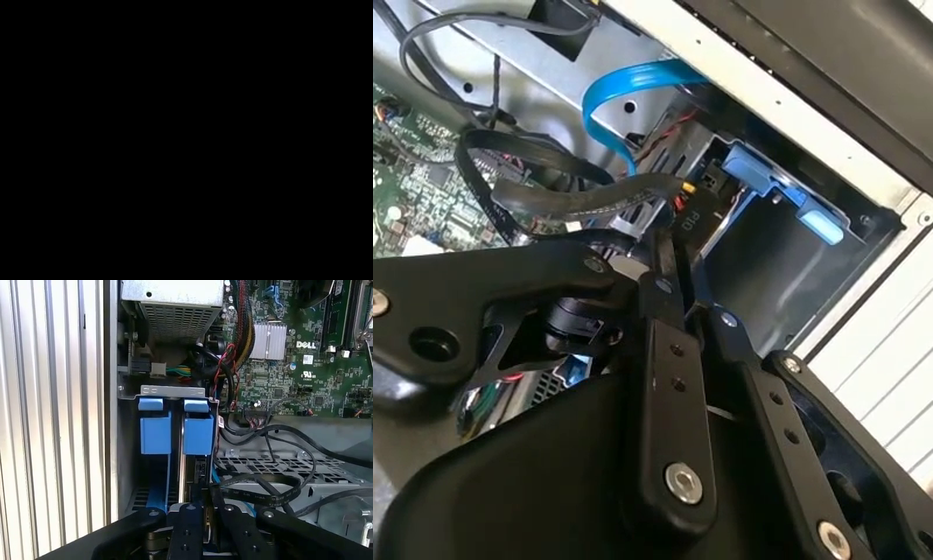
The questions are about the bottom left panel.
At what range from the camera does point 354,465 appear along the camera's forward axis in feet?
0.882

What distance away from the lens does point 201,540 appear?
80 millimetres

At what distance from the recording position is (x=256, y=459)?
311mm

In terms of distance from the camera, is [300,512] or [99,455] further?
[99,455]

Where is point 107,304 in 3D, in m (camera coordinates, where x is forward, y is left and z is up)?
(0.135, 0.047, 0.070)

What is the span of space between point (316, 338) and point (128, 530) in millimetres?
319

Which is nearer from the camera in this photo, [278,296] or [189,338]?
[189,338]

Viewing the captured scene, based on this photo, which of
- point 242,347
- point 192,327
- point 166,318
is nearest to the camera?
point 166,318

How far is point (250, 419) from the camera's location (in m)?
0.305

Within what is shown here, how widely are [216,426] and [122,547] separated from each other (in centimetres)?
10.5

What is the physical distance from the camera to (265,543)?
0.077m

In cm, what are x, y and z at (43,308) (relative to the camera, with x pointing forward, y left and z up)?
(28.6, 17.8, 14.3)

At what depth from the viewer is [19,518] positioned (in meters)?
0.320

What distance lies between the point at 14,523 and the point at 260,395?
38.2 cm

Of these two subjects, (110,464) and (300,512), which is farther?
(300,512)

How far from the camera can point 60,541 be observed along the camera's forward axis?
0.330m

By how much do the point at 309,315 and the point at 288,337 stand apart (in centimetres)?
3.8

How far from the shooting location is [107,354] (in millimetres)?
140

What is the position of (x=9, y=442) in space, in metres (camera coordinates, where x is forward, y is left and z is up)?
(0.305, 0.237, -0.027)

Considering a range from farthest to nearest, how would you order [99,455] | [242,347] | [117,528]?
[99,455], [242,347], [117,528]

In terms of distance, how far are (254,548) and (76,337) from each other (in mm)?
314

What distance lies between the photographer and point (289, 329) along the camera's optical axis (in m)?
0.292
